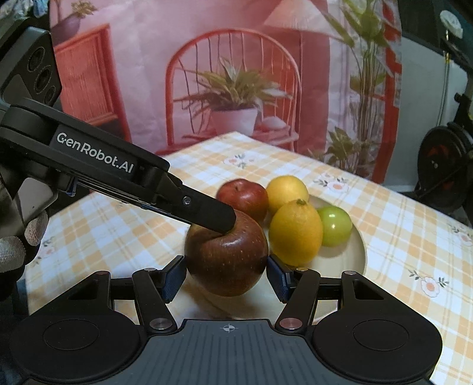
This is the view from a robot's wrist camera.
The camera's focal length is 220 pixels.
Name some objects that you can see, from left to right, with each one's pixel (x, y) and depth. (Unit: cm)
- white plate: [261, 301]; 19.0 cm
- yellow lemon: [281, 190]; 24.9 cm
- yellow lemon: [295, 233]; 18.9 cm
- green fruit: [337, 224]; 21.3 cm

